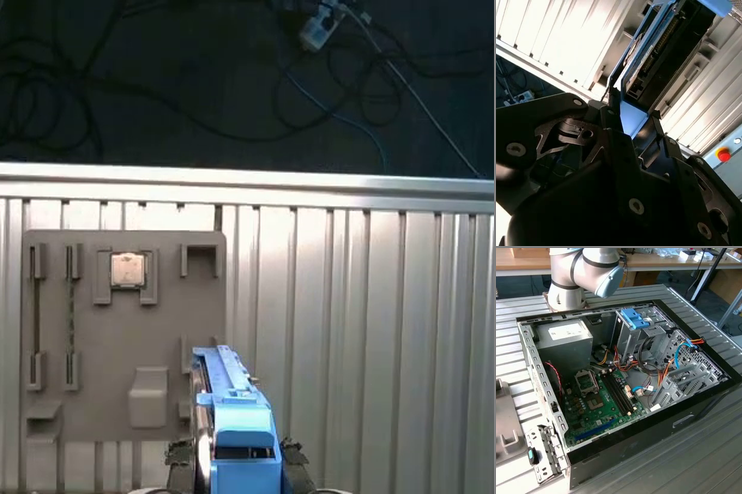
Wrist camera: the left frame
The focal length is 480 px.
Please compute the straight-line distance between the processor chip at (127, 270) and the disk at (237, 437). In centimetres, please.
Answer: 35.6 centimetres
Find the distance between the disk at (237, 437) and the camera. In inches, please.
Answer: 5.3 inches
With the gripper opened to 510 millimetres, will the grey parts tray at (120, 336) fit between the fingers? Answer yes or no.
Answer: yes
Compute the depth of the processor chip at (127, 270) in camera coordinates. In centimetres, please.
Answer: 47.6 centimetres
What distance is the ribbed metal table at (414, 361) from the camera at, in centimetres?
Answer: 51.5 centimetres
